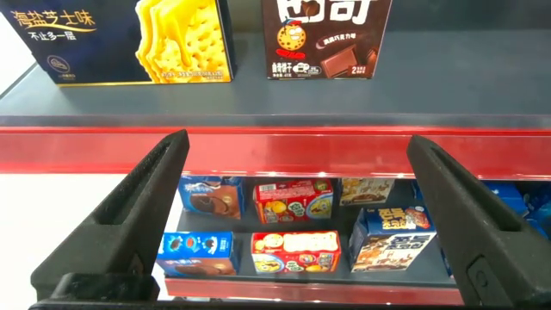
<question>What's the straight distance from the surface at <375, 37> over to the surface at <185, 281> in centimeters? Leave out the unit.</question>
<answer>45.3</answer>
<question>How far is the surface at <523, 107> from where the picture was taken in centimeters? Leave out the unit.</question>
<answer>20.6</answer>
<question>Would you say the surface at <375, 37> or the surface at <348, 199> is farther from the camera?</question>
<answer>surface at <348, 199></answer>
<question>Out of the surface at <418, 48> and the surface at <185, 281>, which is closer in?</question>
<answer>surface at <418, 48></answer>
